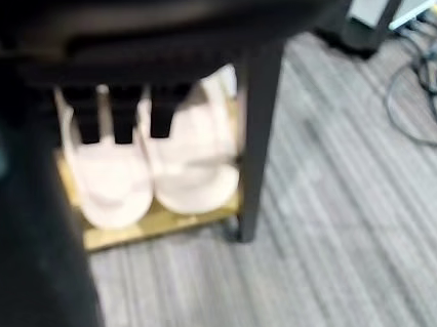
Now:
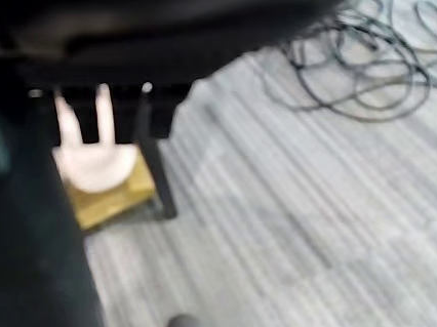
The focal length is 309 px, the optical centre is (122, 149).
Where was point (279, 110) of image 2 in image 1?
[398, 140]
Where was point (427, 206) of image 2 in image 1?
out of view
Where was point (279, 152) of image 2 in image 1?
[390, 191]
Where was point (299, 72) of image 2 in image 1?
[431, 99]
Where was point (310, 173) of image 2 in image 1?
[426, 224]
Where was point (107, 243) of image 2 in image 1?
[166, 253]
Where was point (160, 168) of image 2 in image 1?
[253, 193]
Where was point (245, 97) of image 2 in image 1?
[355, 118]
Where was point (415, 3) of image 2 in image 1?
out of view
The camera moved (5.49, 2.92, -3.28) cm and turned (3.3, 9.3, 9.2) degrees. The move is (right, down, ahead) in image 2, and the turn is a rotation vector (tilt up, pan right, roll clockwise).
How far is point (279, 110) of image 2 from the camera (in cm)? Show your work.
In image 1: (398, 140)
Lens distortion: small
With the camera's turn undone = (398, 140) rotated by (-3.3, -9.3, -9.2) degrees = (315, 123)
Disparity in x = 315 - 279 = 36 px
Pixels from centre = 315 - 122 = 193 px
Depth = (focal length * move right - pixels from centre * move ahead) / disparity = (309 * 5.49 - 193 * (-3.28)) / 36 = (1696.41 - (-633.04)) / 36 = 2329.45 / 36 = 64.7 cm
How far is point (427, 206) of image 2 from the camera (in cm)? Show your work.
In image 1: out of view, so can't triangulate
Depth ≈ 49.9 cm
